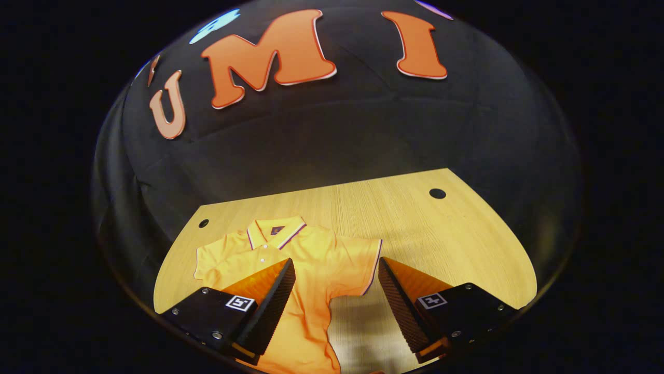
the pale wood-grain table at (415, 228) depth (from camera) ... 34 centimeters
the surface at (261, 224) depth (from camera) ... 45 centimeters
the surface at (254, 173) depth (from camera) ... 53 centimeters
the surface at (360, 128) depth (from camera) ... 44 centimeters
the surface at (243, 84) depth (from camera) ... 31 centimeters
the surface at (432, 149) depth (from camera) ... 48 centimeters
